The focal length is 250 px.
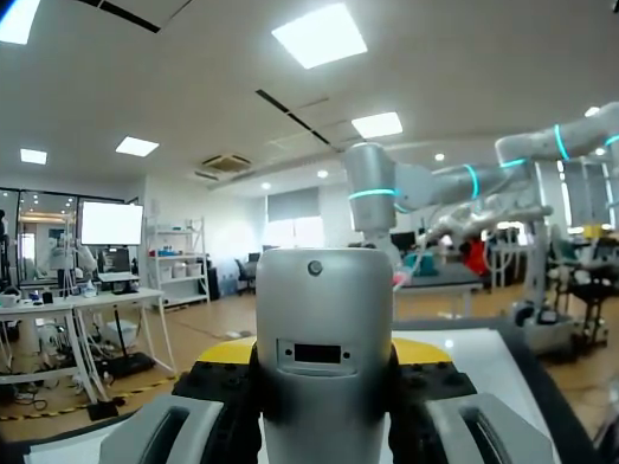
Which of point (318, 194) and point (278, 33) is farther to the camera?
point (318, 194)

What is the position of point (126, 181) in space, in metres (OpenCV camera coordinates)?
(-3.940, -1.058, 4.231)

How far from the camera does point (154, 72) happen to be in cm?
163.7

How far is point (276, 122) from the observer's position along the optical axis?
3011 millimetres

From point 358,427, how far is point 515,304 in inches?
104.25

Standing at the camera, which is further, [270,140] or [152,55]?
[270,140]

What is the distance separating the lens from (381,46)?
165.1cm

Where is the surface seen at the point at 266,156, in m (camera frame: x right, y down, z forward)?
(-0.755, -1.307, 4.208)

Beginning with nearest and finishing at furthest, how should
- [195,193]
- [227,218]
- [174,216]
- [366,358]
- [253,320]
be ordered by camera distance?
[366,358] → [253,320] → [174,216] → [195,193] → [227,218]

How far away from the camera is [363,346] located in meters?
0.07

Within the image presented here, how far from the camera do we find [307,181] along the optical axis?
5.34 meters

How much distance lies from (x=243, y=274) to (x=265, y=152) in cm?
296.6

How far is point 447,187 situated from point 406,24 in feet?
5.71

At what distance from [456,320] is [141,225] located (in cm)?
237.4

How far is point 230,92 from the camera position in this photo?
2.25m

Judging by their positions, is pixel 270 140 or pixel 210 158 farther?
pixel 210 158

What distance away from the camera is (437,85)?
2132 millimetres

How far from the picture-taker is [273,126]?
3102mm

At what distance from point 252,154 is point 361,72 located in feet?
8.02

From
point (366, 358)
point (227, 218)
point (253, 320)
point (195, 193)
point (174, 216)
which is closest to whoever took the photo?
point (366, 358)

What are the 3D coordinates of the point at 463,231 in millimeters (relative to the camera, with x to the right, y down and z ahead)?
(1032, -4, 1465)

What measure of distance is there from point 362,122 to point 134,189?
461.0 centimetres

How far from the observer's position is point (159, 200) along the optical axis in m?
4.33
